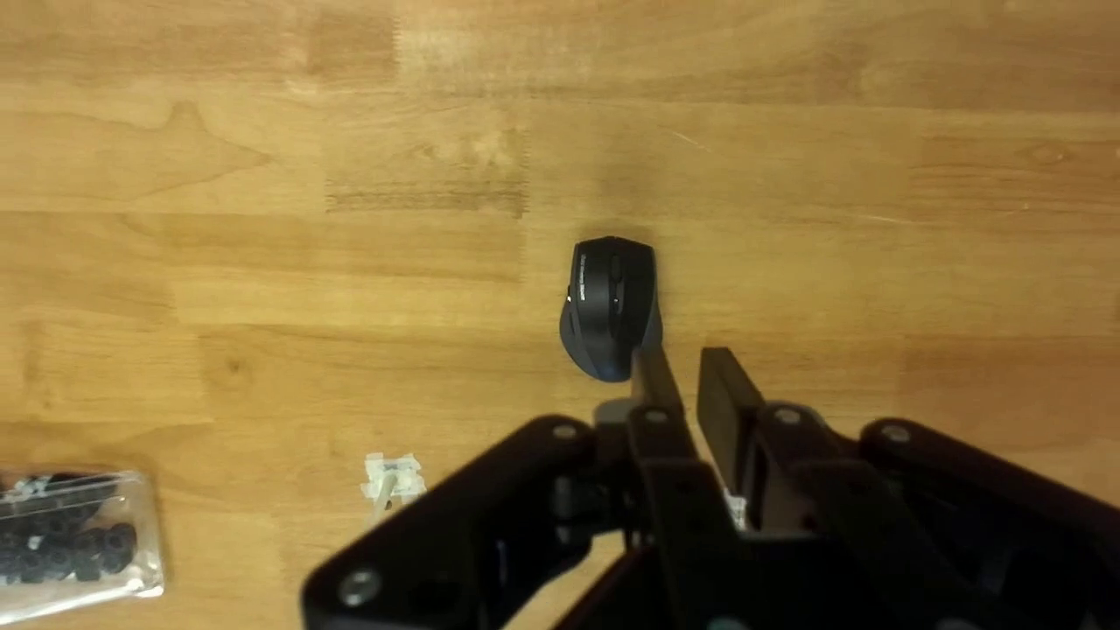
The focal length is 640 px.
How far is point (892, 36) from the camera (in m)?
0.404
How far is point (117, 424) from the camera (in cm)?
47.9
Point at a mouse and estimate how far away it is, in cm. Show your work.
Pixel: (612, 313)
Edges: (610, 236), (610, 381)
Apparent size = 381 − 236 = 145 px
Actual size ≈ 10.2 cm
Depth = focal length × actual size ÷ apparent size = 640 × 10.2 ÷ 145 = 45.0 cm
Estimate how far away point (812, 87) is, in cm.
41.3
